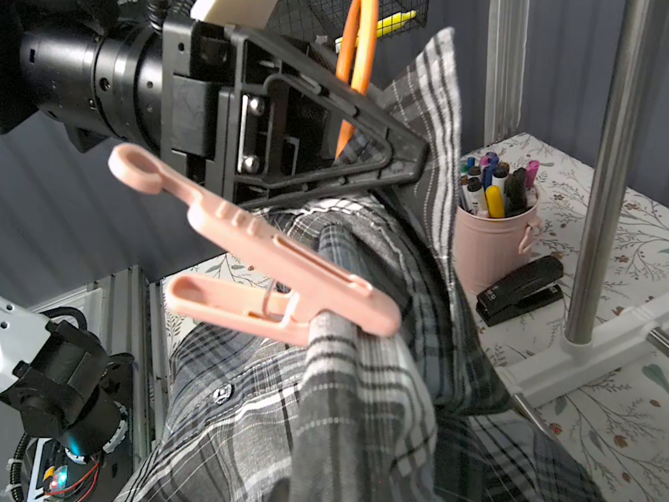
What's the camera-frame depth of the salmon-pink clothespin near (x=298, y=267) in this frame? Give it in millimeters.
Estimated at 103 mm.

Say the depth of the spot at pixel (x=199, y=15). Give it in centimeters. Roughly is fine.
Around 16 cm.

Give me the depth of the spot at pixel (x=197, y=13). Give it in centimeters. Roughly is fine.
Roughly 16 cm.

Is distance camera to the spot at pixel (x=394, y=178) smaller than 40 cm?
Yes.

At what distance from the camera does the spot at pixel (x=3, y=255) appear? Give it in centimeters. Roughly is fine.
67 cm or so.

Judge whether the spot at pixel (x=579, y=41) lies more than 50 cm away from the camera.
Yes.

